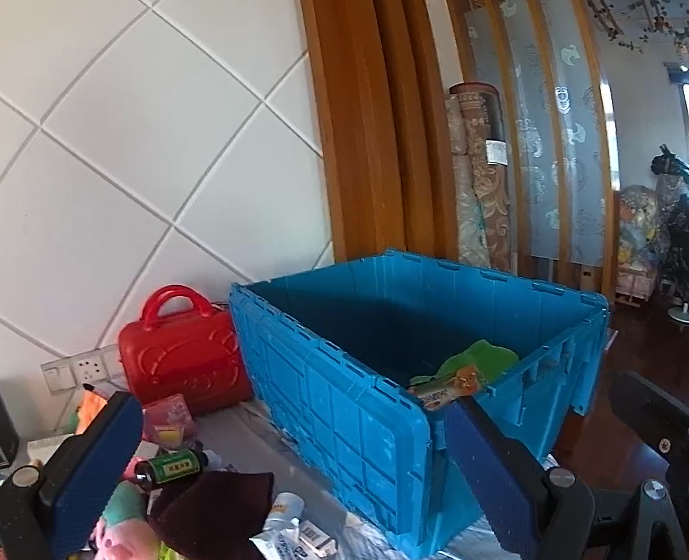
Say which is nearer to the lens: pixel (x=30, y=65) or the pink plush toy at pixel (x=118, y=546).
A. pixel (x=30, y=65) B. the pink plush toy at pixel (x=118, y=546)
B. the pink plush toy at pixel (x=118, y=546)
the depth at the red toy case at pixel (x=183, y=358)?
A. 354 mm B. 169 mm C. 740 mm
C. 740 mm
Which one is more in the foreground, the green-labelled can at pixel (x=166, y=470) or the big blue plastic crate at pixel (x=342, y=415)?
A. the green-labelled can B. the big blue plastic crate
B. the big blue plastic crate
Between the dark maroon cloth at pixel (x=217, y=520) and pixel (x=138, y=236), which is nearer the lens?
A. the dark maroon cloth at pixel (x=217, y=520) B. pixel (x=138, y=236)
A. the dark maroon cloth at pixel (x=217, y=520)
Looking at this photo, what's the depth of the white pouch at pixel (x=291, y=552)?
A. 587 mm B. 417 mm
B. 417 mm
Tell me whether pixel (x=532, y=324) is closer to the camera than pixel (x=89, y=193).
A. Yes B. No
A. Yes
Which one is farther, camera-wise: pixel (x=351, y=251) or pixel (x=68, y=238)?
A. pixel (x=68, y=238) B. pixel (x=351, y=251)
B. pixel (x=351, y=251)
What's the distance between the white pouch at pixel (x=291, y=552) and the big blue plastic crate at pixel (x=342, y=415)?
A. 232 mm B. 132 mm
A. 232 mm
